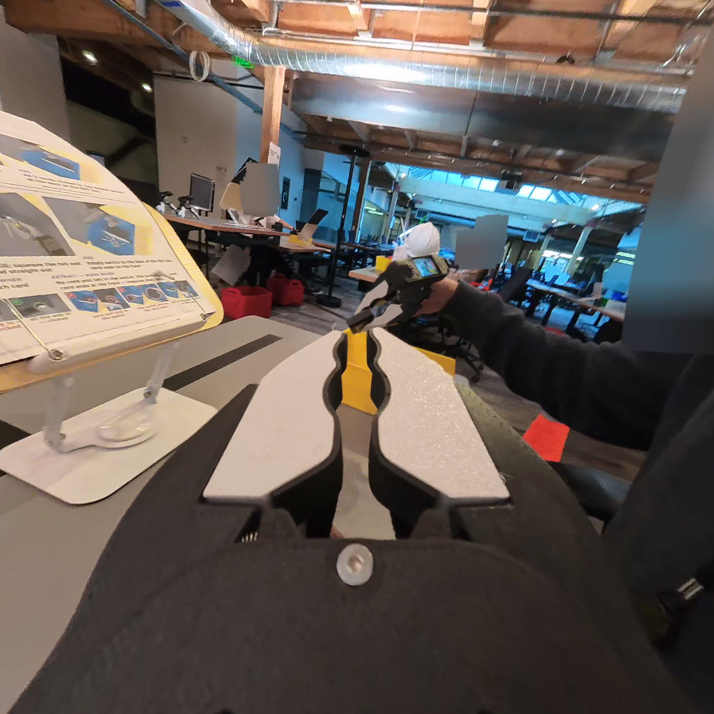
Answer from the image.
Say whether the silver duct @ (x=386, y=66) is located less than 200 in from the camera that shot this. Yes.
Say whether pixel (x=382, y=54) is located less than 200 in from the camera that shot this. Yes.
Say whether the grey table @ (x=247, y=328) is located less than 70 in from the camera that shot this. Yes.
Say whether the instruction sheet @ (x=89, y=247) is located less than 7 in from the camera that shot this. No.
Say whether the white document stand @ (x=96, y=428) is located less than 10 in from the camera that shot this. No.
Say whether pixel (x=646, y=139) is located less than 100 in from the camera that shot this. No.
